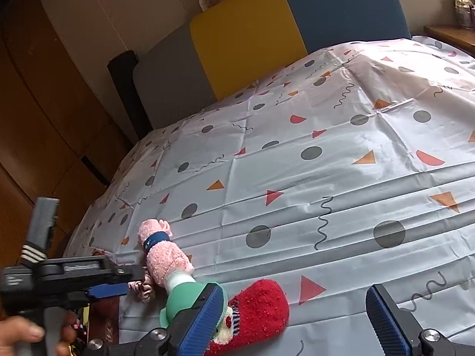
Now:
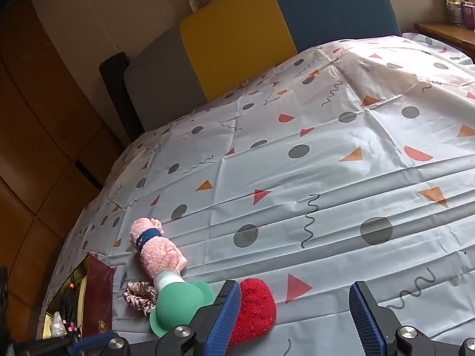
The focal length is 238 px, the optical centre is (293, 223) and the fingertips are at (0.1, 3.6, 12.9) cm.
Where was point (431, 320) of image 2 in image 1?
[441, 323]
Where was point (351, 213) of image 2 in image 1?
[364, 216]
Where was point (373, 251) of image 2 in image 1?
[386, 254]
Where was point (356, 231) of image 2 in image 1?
[369, 234]
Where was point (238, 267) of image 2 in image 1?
[250, 267]
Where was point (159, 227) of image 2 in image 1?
[167, 229]
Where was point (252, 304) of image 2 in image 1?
[265, 305]
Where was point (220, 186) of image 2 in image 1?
[231, 186]
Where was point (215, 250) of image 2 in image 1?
[227, 250]
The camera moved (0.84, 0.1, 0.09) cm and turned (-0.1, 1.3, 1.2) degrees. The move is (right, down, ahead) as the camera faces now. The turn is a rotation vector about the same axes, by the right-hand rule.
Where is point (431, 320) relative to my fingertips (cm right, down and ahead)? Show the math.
Same point in image 1: (441, 323)
Lens distortion: too large to triangulate
Estimated depth ≈ 14.8 cm
Right of the camera ≈ 10.5 cm
Down from the camera ≈ 7.4 cm
From the fingertips = (right, down, depth) − fingertips = (10.5, 7.4, 14.8) − (0.1, 3.6, 12.9) = (10.4, 3.8, 1.9) cm
If I closed now, would that point be between the fingertips? no
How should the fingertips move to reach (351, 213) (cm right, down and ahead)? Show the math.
Same point in image 1: (364, 216)
Lens distortion: small
With the camera's turn undone = (364, 216) rotated by (0.1, -1.3, -1.2) degrees = (358, 214)
Shift in x = 358 − 351 = 7 px, too small to triangulate
Estimated depth ≈ 23.0 cm
Right of the camera = (x − centre x) × depth ÷ focal length = (351 − 293) × 23.0 ÷ 238 = 5.6 cm
Down from the camera = (y − centre y) × depth ÷ focal length = (213 − 223) × 23.0 ÷ 238 = -1.0 cm
From the fingertips = (right, down, depth) − fingertips = (5.6, -1.0, 23.0) − (0.1, 3.6, 12.9) = (5.5, -4.6, 10.1) cm
If I closed now, would that point be between the fingertips? no
